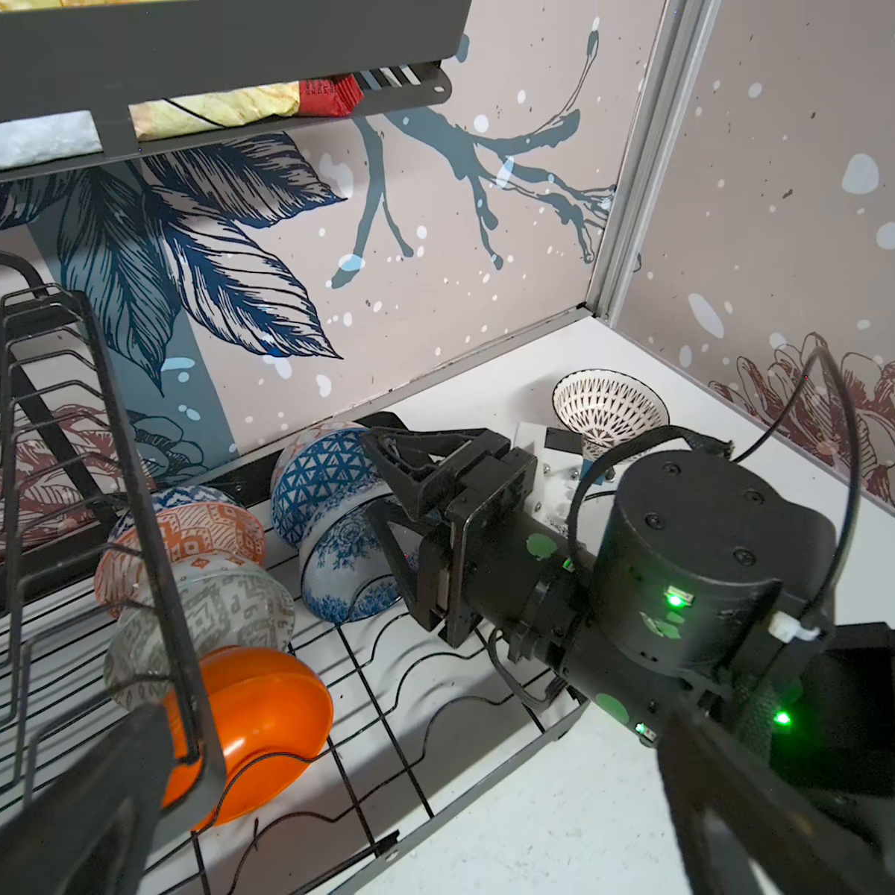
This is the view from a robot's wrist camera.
1. In the direction the gripper is pointing, how far off is the orange-patterned bowl @ 207,526, in cm? Tell me briefly.
Still 23.1 cm.
2. Along the approach vector, what's the offset from the TCP to the orange bowl @ 272,706, in cm? Tell me briefly.
14.7 cm.
3. How far ahead along the tool axis is the blue floral bowl @ 347,579 from the TCP, in cm? Tell me briefly.
26.1 cm more.
4. how much left or right till im lined up with the orange bowl @ 272,706
Measure in cm. Tell me briefly.
Roughly 8.3 cm left for the orange bowl @ 272,706.
5. Which direction, left or right, aligns the end effector with the blue floral bowl @ 347,579? Tell me briefly.
Left, I think.
